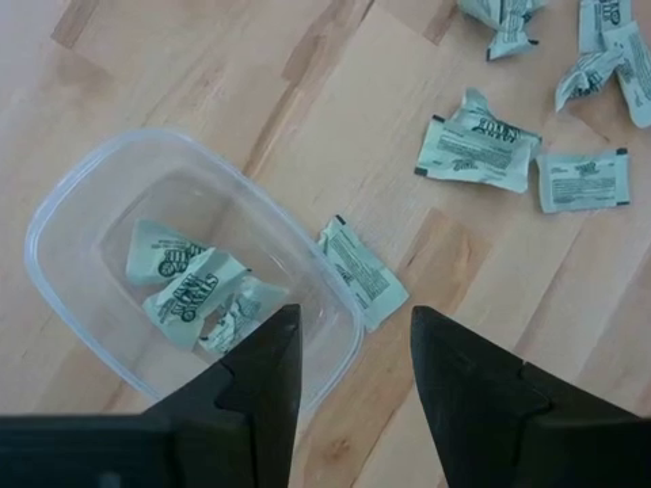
The packet at <583, 180> is the target. How far do I shift sideways and vertically to align?

146 millimetres to the right, then 5 millimetres up.

